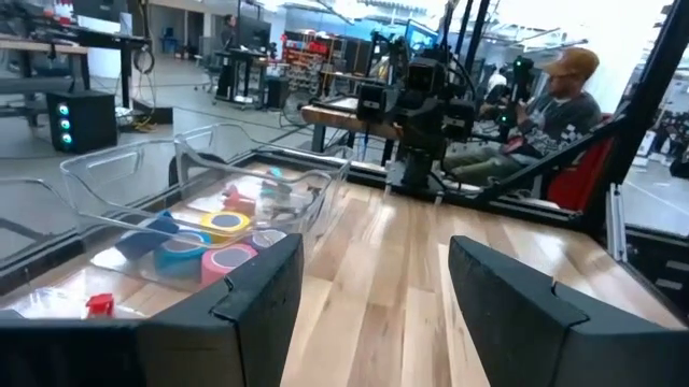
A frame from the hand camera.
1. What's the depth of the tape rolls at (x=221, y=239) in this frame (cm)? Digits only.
42.0
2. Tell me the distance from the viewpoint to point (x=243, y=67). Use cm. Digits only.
475.4
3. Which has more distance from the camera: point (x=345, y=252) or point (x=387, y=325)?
point (x=345, y=252)
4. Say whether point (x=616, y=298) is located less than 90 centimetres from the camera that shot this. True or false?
true
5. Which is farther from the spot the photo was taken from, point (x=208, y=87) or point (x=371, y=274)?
point (x=208, y=87)
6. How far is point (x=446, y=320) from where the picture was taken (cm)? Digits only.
38.8
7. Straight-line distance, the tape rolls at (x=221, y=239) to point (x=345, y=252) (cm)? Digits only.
16.8
